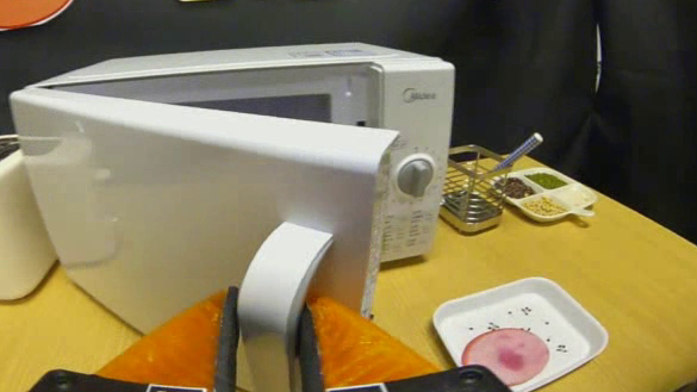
Query: Please report the distance between the lens and the white microwave seen at (x=347, y=87). [m] Tell me briefly.
Result: The white microwave seen at (x=347, y=87) sits about 0.324 meters away.
Query: does pixel (x=266, y=272) exceed 0.096 meters in distance from the camera
Result: yep
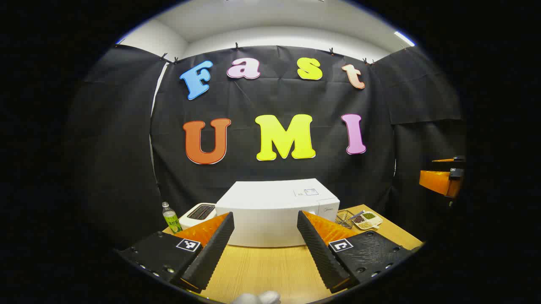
Query: Please report the distance between the lens and the white toaster seen at (x=196, y=213). [m] Tell me briefly.
Result: The white toaster seen at (x=196, y=213) sits about 0.422 meters away.
Query: does the green bottle seen at (x=170, y=217) exceed 0.2 meters in distance from the camera
Result: yep
